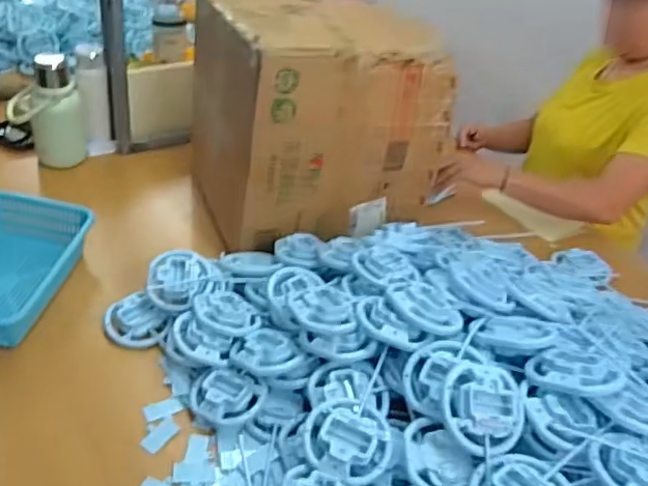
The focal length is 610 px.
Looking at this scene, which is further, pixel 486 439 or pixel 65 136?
pixel 65 136

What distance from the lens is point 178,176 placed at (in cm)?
134.6

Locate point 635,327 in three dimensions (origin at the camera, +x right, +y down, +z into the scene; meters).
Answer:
(0.486, 0.135, 1.027)

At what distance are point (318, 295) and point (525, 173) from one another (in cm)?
90.6

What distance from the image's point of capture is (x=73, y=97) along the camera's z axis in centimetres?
123.2

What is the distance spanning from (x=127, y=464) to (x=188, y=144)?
768 millimetres

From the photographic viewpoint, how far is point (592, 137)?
57.37 inches

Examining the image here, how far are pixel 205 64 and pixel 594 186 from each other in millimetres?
883

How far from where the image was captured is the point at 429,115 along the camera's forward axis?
3.478ft

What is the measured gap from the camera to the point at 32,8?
5.718ft

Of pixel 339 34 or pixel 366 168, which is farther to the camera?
pixel 366 168

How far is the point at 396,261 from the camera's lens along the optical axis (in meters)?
0.94

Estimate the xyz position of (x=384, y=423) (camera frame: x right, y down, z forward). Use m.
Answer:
(0.073, 0.223, 0.766)

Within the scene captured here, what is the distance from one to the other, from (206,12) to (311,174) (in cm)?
36.4

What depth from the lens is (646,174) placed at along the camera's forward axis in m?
1.35

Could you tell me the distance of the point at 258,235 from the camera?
1045 mm

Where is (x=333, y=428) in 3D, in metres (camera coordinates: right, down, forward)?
(0.010, 0.222, 0.734)

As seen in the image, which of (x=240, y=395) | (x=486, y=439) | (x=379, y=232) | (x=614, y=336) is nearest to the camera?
(x=486, y=439)

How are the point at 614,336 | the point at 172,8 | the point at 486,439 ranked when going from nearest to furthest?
the point at 486,439
the point at 614,336
the point at 172,8

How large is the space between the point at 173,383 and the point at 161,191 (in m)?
0.61

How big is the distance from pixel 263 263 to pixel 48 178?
1.958 ft

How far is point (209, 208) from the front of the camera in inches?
48.42
